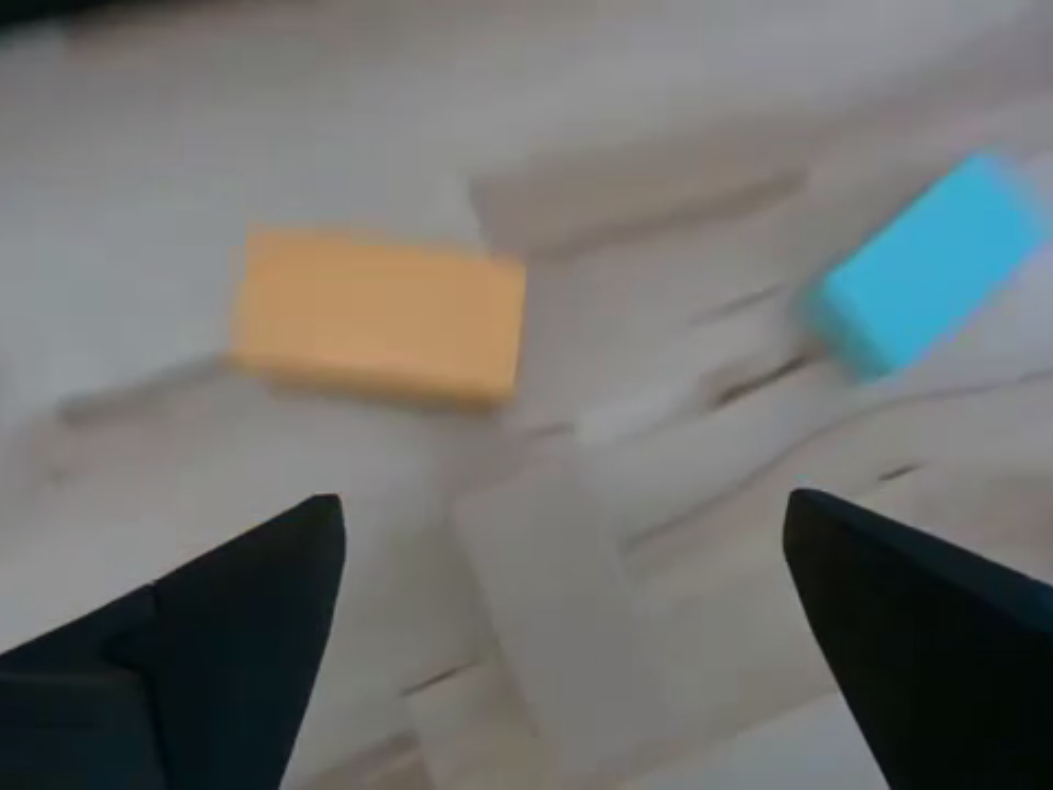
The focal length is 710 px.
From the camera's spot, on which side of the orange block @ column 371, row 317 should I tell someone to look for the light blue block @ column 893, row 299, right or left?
right

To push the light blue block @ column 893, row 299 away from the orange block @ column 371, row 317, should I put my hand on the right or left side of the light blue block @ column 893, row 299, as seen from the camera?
left

